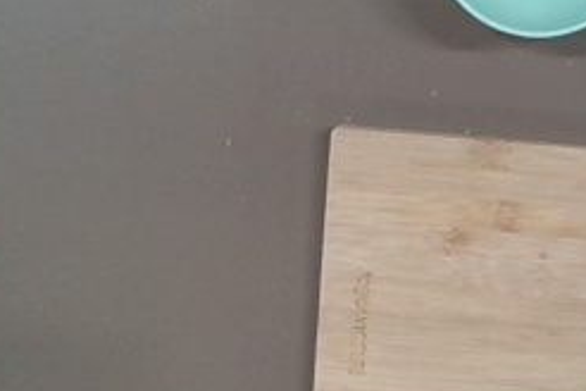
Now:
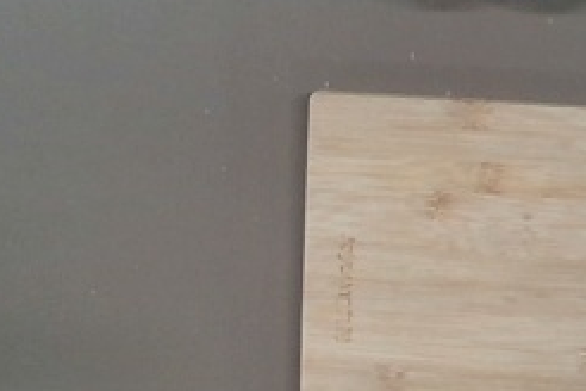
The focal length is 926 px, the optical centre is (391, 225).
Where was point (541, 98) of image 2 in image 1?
[560, 139]
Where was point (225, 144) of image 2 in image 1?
[245, 175]
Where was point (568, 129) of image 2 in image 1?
[585, 171]
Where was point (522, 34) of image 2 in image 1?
[543, 76]
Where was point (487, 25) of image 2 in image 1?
[508, 65]
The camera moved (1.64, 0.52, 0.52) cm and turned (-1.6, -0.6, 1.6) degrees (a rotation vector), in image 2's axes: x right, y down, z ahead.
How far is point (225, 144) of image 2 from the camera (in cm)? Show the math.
In image 1: (245, 175)
Lens distortion: small
Corrected for the turn = (245, 175) rotated by (1.6, 0.6, -1.6) degrees = (253, 153)
Shift in x = 253 - 225 = 28 px
Pixels from centre = 253 - 391 = -138 px
Depth = (focal length * move right - pixels from centre * move ahead) / shift = (926 * 1.64 - (-138) * 0.52) / 28 = (1518.64 - (-71.76)) / 28 = 1590.4 / 28 = 56.8 cm
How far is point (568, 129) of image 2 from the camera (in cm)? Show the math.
In image 1: (585, 171)
Lens distortion: small
Corrected for the turn = (585, 171) rotated by (1.6, 0.6, -1.6) degrees = (594, 139)
Shift in x = 594 - 568 = 26 px
Pixels from centre = 594 - 391 = 203 px
Depth = (focal length * move right - pixels from centre * move ahead) / shift = (926 * 1.64 - 203 * 0.52) / 26 = (1518.64 - 105.56) / 26 = 1413.08 / 26 = 54.3 cm
